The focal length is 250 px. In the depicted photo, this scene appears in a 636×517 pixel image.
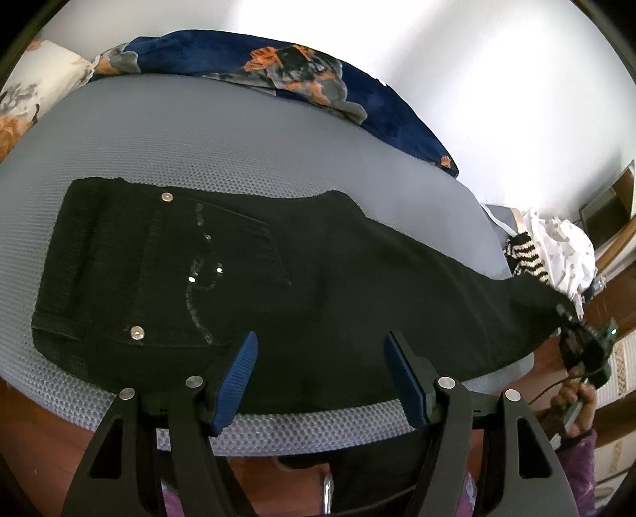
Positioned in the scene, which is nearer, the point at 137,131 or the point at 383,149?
the point at 137,131

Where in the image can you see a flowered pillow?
[32, 88]

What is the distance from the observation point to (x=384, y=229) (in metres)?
0.313

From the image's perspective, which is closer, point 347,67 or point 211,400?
point 211,400

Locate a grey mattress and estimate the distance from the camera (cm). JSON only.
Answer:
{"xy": [199, 131], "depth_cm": 27.3}

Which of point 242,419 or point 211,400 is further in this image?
point 242,419

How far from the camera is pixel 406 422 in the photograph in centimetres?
20.3

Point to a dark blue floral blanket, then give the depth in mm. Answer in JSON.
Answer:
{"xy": [278, 68], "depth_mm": 357}

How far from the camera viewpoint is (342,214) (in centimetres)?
27.1

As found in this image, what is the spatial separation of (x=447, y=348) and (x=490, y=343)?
0.445 feet

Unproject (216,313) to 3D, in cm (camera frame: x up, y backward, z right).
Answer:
(-3.4, -17.0, -7.8)

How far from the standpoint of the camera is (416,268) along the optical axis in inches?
12.18

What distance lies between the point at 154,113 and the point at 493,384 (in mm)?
695

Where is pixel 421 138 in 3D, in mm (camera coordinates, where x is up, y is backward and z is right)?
(332, -516, 259)

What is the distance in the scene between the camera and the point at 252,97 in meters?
0.373

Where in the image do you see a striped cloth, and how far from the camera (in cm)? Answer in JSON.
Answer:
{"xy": [525, 255], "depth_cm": 64.7}

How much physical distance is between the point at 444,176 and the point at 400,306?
20.17 inches

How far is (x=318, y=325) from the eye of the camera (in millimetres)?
209

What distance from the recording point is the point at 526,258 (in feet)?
2.106

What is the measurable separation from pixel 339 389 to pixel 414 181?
0.439 meters

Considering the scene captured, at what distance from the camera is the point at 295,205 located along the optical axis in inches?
10.12
